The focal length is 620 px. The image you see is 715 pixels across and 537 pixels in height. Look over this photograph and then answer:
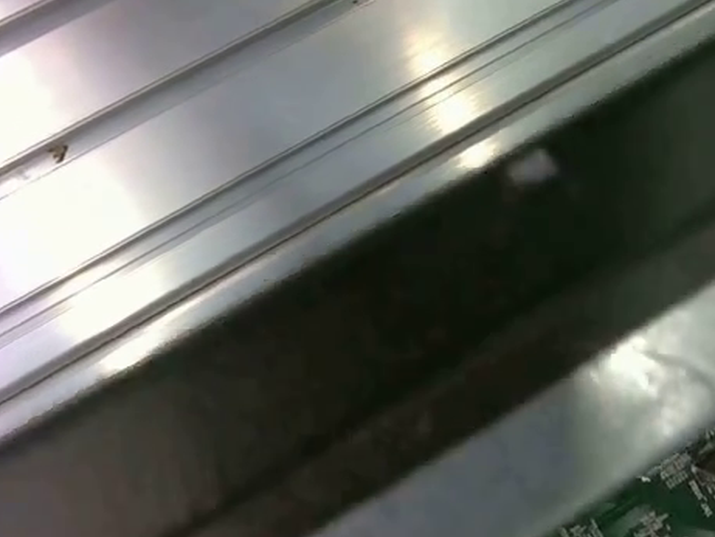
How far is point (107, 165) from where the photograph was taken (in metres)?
0.198

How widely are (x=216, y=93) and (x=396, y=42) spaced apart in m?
0.062

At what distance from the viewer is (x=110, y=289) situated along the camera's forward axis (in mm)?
195

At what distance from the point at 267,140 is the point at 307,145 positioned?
13 mm

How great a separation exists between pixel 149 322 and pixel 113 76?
8.0 cm

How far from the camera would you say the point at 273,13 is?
7.97 inches

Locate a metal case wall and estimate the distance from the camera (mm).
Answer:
[267, 193], 200 mm

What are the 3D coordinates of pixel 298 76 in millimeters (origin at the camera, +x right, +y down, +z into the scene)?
(-19, -63, 203)

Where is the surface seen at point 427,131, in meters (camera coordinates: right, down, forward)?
(0.023, -0.046, 0.203)

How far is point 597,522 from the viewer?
0.620 feet

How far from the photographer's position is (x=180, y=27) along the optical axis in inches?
7.87

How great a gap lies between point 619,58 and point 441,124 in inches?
2.64

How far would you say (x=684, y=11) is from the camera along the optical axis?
209mm

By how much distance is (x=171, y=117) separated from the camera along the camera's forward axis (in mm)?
200

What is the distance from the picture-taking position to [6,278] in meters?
0.195
